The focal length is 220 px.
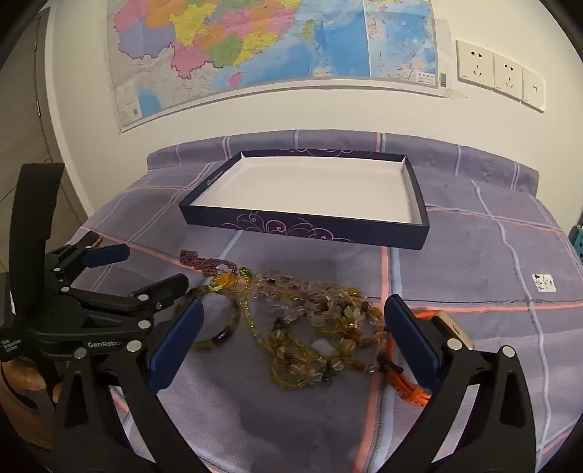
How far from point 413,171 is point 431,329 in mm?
262

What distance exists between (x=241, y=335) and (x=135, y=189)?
1.520 feet

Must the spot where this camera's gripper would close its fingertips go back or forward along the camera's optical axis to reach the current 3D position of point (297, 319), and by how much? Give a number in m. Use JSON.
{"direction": "forward", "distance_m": 0.037}

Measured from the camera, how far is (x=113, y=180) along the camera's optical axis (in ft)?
2.488

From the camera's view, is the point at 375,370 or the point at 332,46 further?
the point at 332,46

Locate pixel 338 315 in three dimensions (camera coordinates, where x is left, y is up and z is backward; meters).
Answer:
(-0.032, -0.058, -0.152)

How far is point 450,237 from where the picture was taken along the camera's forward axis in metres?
0.208

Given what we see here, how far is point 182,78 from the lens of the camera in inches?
16.10

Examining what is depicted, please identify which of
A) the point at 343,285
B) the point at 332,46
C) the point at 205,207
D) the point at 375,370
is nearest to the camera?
the point at 375,370

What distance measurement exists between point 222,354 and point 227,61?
0.526m

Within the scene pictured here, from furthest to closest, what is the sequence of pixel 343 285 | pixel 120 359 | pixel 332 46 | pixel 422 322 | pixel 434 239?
1. pixel 332 46
2. pixel 434 239
3. pixel 343 285
4. pixel 422 322
5. pixel 120 359

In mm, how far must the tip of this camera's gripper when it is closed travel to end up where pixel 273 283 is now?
69

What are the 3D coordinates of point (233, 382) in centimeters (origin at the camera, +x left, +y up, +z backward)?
(4.2, -10.4, -12.8)

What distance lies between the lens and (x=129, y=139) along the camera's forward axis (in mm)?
583

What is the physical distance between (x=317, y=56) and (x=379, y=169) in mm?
251

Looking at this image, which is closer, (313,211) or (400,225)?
(400,225)

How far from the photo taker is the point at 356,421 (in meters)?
0.098

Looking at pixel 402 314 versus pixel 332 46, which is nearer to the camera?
pixel 402 314

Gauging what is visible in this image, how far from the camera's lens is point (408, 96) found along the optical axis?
0.324m

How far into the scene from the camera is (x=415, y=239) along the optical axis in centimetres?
19.7

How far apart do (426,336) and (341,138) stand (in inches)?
16.12

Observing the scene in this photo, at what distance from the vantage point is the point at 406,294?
16.8 centimetres

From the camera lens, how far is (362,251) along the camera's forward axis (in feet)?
0.701

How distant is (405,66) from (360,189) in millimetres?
271

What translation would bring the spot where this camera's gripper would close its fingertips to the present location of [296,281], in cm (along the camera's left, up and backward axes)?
(-0.2, -0.4, -6.5)

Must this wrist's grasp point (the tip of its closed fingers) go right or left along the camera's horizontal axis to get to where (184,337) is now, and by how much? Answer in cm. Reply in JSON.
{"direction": "left", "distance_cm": 4.7}

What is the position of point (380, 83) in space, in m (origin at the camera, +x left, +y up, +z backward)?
(-0.163, 0.284, -0.326)
